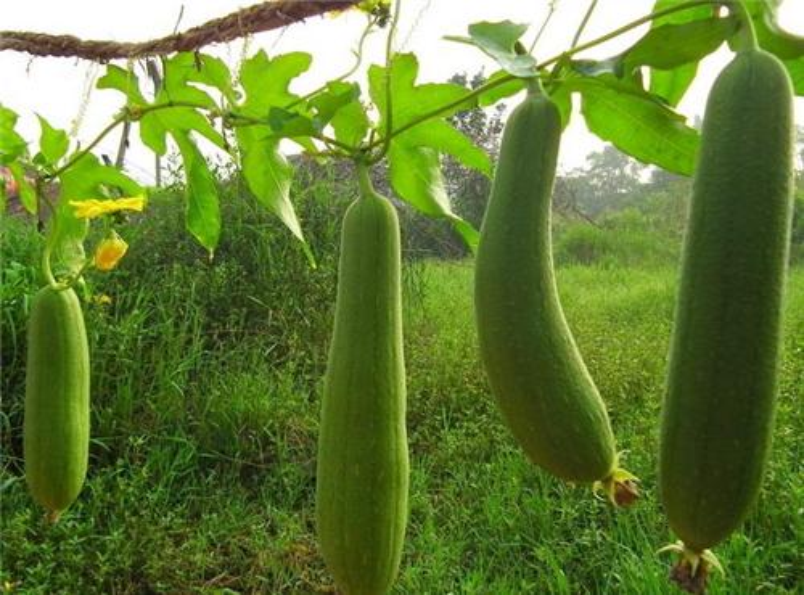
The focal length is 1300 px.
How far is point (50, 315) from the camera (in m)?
1.391
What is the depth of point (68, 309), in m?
1.403
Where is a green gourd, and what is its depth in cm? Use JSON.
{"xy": [727, 306], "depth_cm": 78.0}
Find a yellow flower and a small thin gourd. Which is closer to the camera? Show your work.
Yellow flower: at (105, 206), depth ≈ 152.8 cm
Small thin gourd: at (536, 314), depth ≈ 87.1 cm
Comparison: 87.1 < 152.8
Closer to the camera: small thin gourd
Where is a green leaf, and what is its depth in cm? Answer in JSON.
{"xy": [639, 126], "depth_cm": 106.4}
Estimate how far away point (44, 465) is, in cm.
131.8
